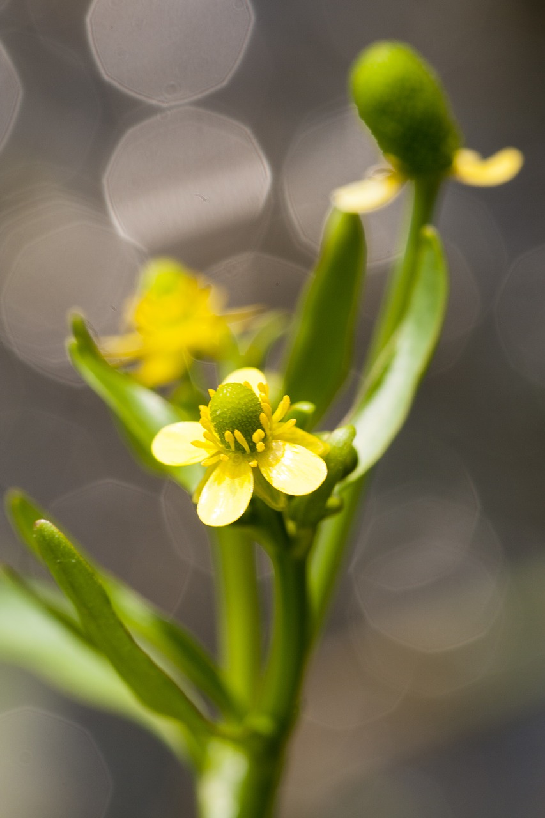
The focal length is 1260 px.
### how far away is the spot at pixel (380, 103) from the spot at pixel (116, 644)
Use mm. Leave out the unit.
38

### What's the straight distance from the yellow flower at (395, 179) over to the green cone-shaped seed head at (404, 108) in mm? Leave out the unit.
5

### Estimate how far from the lens the yellow flower at (395, 179) is. Use mm. Leave out the unit.
83

### What's the camera's distance to the green cone-shaped seed head at (404, 108) in mm? Leave out the unit.
81

### Give the depth of the green foliage at (113, 631) relative to the camera. Use mm. Leave out the unit.
68

### Quick sanity check: the spot at pixel (380, 103) more than 190mm out from the camera?
No

### What distance is there between the green foliage at (113, 631) and the green leaf at (402, 359) in mm? Leave out the unit.
23

### The green leaf at (402, 359) — depth in mm? Leave out the unit.
75

